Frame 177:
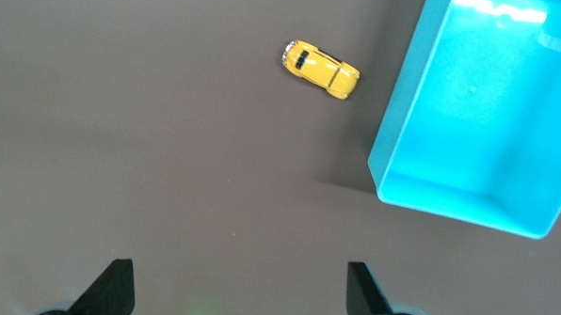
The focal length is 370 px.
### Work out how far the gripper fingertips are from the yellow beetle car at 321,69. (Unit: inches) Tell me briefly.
Around 14.7 inches, I'd say.

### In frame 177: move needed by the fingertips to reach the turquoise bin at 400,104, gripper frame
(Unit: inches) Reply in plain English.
7.2 inches right, 2.6 inches up and 12.2 inches forward in the hand's frame.

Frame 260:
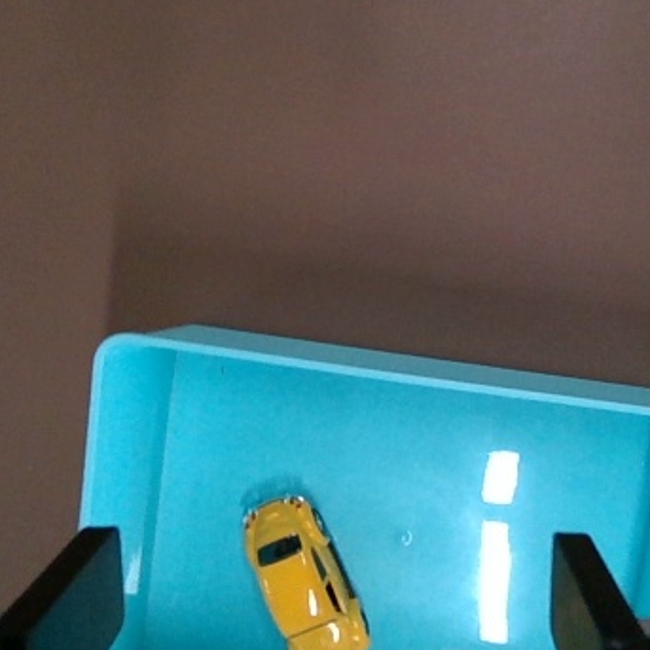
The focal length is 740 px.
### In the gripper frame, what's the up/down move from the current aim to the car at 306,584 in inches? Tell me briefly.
About 5.5 inches down.

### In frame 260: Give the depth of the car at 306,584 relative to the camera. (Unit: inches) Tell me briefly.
Its depth is about 16.3 inches.

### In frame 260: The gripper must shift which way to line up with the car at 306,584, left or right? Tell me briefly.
Left for the car at 306,584.

